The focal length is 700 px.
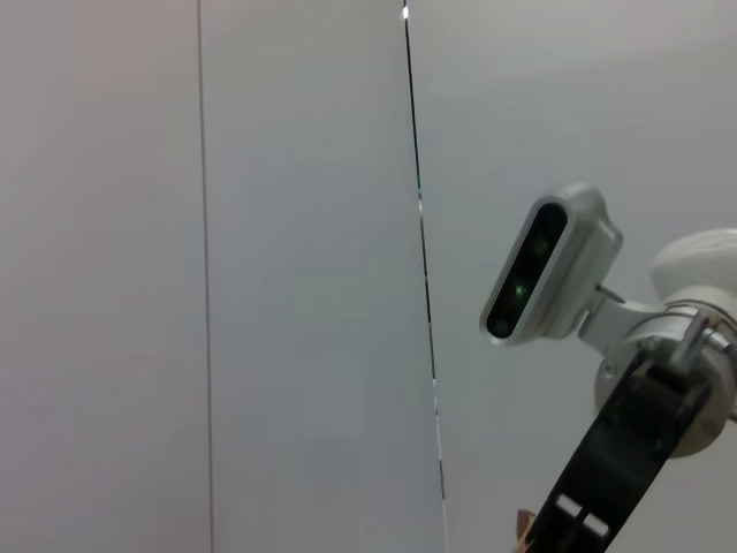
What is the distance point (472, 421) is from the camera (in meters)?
0.837

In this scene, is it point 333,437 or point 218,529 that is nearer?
point 218,529

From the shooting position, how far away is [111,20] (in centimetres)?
47.4

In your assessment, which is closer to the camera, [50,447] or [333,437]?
[50,447]

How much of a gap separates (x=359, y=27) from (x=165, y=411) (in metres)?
0.509

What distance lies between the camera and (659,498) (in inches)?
29.13

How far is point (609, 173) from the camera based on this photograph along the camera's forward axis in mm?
784

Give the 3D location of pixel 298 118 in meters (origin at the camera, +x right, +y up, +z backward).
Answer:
(-0.058, 0.152, -0.662)

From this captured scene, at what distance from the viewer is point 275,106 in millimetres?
632

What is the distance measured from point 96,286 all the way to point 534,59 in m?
0.598

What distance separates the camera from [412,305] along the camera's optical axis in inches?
32.85

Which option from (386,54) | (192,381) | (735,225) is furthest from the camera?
(386,54)

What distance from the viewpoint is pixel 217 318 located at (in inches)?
20.87

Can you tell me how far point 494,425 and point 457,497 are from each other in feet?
0.318

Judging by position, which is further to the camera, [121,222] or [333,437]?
[333,437]

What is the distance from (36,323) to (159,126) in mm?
175

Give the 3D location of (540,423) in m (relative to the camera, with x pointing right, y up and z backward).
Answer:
(0.205, -0.164, -0.803)

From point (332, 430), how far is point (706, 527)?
0.399m

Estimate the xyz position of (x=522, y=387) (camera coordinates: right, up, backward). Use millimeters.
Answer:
(187, -125, -814)

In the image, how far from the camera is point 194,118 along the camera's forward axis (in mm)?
536

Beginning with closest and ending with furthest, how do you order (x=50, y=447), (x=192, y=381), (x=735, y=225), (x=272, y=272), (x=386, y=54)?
(x=50, y=447)
(x=192, y=381)
(x=272, y=272)
(x=735, y=225)
(x=386, y=54)

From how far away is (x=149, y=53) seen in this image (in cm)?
50.2

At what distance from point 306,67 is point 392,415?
37.0 centimetres
